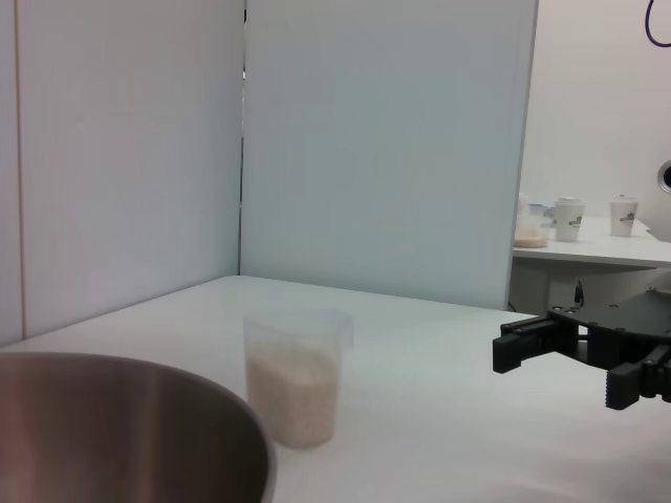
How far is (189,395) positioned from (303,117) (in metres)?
0.599

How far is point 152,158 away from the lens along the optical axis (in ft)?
2.488

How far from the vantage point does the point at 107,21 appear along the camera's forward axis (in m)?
0.664

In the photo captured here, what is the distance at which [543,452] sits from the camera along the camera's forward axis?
42.6 centimetres

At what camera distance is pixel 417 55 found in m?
0.820

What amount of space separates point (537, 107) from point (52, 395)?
2.076 m

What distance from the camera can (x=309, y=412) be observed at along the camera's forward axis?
40.6cm

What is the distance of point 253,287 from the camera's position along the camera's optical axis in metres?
0.873

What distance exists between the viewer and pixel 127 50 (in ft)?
2.289

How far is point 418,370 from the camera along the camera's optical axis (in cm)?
57.0

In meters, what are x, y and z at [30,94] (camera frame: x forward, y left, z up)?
(0.587, 0.271, 0.145)

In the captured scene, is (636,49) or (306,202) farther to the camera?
(636,49)

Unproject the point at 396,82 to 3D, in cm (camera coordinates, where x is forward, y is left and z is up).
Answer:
(83.6, -8.9, 22.5)

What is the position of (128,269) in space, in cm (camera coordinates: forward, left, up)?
(74.1, 23.1, -1.8)

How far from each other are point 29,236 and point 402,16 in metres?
0.519

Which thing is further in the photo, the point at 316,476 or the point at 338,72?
the point at 338,72

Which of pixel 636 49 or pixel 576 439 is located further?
pixel 636 49

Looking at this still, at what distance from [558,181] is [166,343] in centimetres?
182.9

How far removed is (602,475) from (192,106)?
632 mm

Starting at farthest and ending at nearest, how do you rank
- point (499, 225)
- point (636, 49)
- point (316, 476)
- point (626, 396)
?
point (636, 49) > point (499, 225) > point (316, 476) > point (626, 396)

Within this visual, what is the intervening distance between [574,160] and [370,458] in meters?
1.946

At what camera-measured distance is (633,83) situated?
2030 mm

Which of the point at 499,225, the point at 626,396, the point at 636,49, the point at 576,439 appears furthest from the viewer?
the point at 636,49
